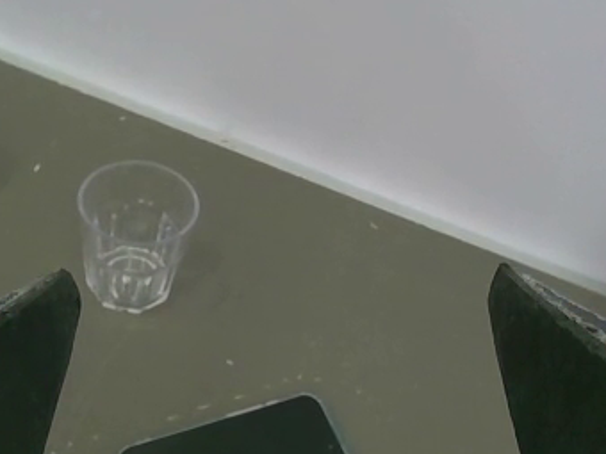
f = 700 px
Prompt: Report the depth value at the spot at (524, 241).
(a) 702 mm
(b) 1526 mm
Response: a

Prompt: What's the z-distance of the spot at (474, 356) from the camera?
(a) 371 mm
(b) 584 mm
Response: b

Prompt: Give me the depth of the spot at (474, 29).
(a) 580 mm
(b) 302 mm
Response: a

Prompt: The spot at (471, 314) is less than 260 mm from camera, true?
(a) No
(b) Yes
Response: a

Prompt: Please report the distance between the lens and the spot at (573, 187).
(a) 1099 mm
(b) 650 mm
Response: b

Prompt: So how far away from us is the spot at (175, 88) in this picture?
(a) 154 mm
(b) 72 mm
(c) 329 mm
(d) 704 mm
Response: d

Prompt: what is distance of the spot at (526, 367) to the camera
(a) 549 mm
(b) 129 mm
(c) 266 mm
(d) 63 mm
Response: b

